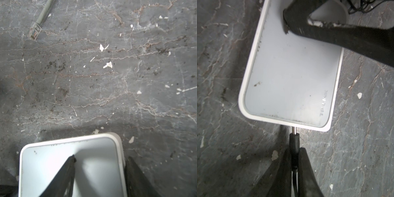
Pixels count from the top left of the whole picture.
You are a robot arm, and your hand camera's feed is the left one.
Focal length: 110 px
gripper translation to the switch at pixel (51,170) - Left: 0.045 metres, down: 0.015 metres, forward: 0.003 metres
